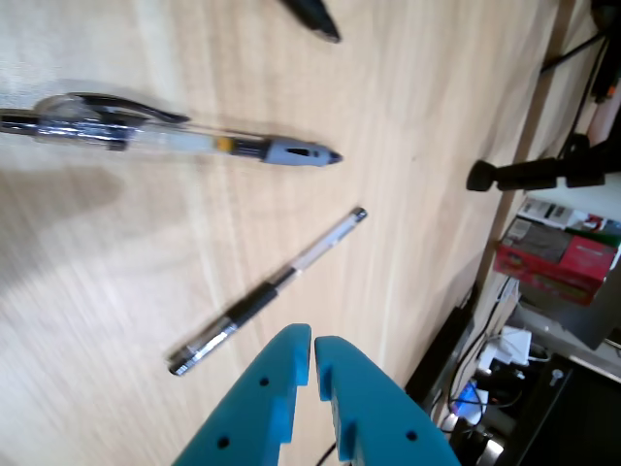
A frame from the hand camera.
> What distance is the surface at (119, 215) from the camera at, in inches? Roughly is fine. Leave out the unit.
5
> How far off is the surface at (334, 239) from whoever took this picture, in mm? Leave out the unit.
222
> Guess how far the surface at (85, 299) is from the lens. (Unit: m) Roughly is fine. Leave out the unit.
0.12
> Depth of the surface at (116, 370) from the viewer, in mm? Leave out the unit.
143
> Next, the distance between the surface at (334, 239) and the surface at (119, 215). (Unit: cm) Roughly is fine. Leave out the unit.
14
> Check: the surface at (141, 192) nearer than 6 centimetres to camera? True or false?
false
